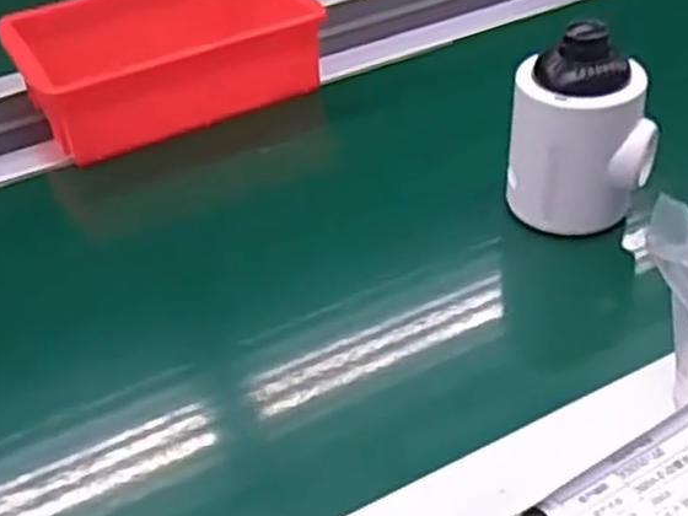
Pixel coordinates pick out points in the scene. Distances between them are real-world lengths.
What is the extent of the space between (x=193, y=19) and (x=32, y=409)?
0.619 m

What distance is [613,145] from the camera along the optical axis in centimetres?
51.7

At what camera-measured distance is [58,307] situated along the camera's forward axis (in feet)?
3.744

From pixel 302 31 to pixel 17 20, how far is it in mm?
245

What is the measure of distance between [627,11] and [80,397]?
4.124 feet

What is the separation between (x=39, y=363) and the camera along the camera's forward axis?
1.161 m

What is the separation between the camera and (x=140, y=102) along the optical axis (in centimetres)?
67.7

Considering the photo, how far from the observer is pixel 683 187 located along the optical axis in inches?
70.42

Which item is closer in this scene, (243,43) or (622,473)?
(622,473)

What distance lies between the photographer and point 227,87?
71.4cm

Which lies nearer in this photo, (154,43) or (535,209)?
(535,209)

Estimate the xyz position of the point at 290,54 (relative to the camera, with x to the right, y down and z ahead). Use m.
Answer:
(-0.045, -0.171, 0.714)

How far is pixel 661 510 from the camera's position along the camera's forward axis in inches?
9.01

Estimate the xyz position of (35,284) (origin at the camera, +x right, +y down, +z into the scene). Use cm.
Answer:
(-40.4, 3.4, 109.9)

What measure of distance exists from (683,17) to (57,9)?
1342mm

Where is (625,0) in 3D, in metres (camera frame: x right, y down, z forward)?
(0.549, -0.503, 1.683)

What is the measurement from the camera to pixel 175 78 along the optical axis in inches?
27.11

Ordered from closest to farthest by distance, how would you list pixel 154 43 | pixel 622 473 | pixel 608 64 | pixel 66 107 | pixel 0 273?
pixel 622 473
pixel 608 64
pixel 66 107
pixel 154 43
pixel 0 273

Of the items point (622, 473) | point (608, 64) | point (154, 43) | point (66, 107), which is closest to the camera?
point (622, 473)

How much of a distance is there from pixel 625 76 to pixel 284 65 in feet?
0.995

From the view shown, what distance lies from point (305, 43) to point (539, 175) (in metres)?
0.266

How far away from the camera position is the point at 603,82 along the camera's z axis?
510 mm

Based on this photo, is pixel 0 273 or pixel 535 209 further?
pixel 0 273
